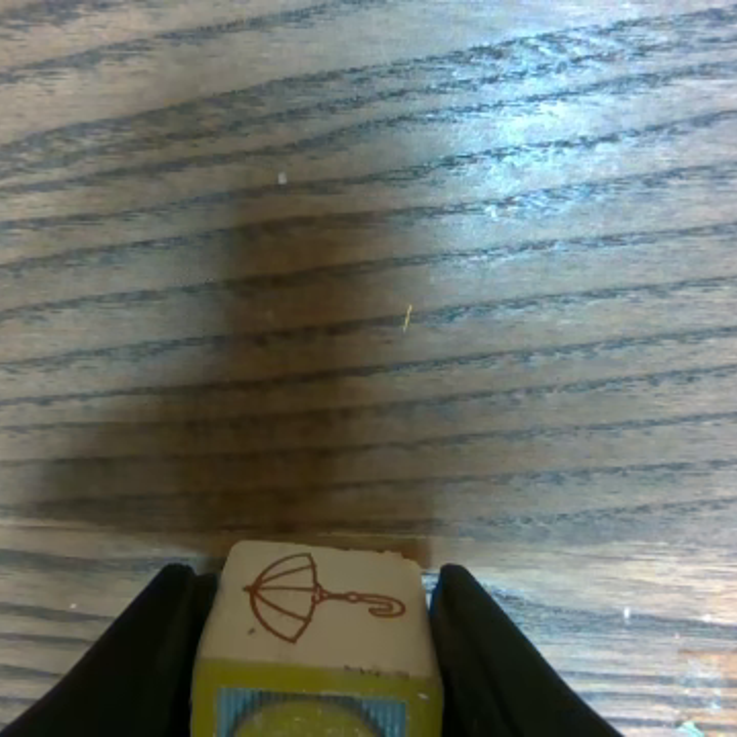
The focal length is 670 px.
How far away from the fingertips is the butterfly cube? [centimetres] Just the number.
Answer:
2.1
